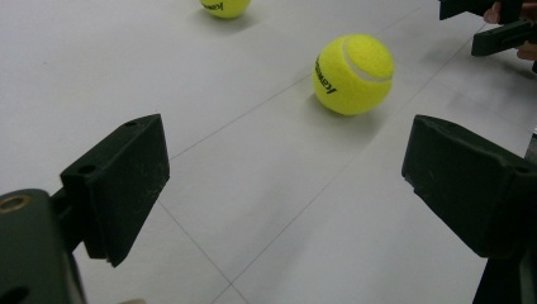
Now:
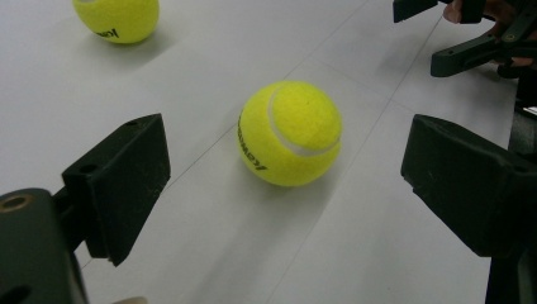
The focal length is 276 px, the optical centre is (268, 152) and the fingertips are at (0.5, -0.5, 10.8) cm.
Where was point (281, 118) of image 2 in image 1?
[352, 51]
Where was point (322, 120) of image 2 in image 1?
[382, 57]
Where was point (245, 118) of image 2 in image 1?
[323, 55]
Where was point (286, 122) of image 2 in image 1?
[356, 54]
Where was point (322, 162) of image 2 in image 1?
[378, 89]
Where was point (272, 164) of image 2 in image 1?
[342, 85]
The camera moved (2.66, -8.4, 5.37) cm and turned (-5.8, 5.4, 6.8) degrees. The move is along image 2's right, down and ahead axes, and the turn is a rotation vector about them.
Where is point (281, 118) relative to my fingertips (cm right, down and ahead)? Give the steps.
In image 1: (352, 51)
Lens distortion: small
With the camera's turn undone = (352, 51) rotated by (5.8, -5.4, -6.8) degrees = (313, 13)
Shift in y = 13 - 118 = -105 px
Pixels from centre = 13 - 152 = -139 px
Depth = (focal length * move down - pixels from centre * move ahead) / shift = (276 * (-8.4) - (-139) * 5.37) / (-105) = (-2318.4 - (-746.43)) / (-105) = -1571.97 / (-105) = 15.0 cm
Right of the camera = (x - centre x) * depth / focal length = (281 - 268) * 15.0 / 276 = 0.7 cm
Down from the camera = (y - centre y) * depth / focal length = (118 - 152) * 15.0 / 276 = -1.8 cm
Offset = (right, down, depth) - fingertips = (0.7, -1.8, 15.0) - (0.5, -0.5, 10.8) = (0.2, -1.3, 4.2) cm
Would closing now pinch that exact spot? no
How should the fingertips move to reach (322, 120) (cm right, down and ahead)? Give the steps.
In image 1: (382, 57)
Lens distortion: small
With the camera's turn undone = (382, 57) rotated by (5.8, -5.4, -6.8) degrees = (343, 17)
Shift in y = 17 - 120 = -103 px
Pixels from centre = 17 - 152 = -135 px
Depth = (focal length * move down - pixels from centre * move ahead) / shift = (276 * (-8.4) - (-135) * 5.37) / (-103) = (-2318.4 - (-724.95)) / (-103) = -1593.45 / (-103) = 15.5 cm
Right of the camera = (x - centre x) * depth / focal length = (322 - 268) * 15.5 / 276 = 3.0 cm
Down from the camera = (y - centre y) * depth / focal length = (120 - 152) * 15.5 / 276 = -1.8 cm
Offset = (right, down, depth) - fingertips = (3.0, -1.8, 15.5) - (0.5, -0.5, 10.8) = (2.5, -1.3, 4.7) cm
Would closing now pinch that exact spot? no
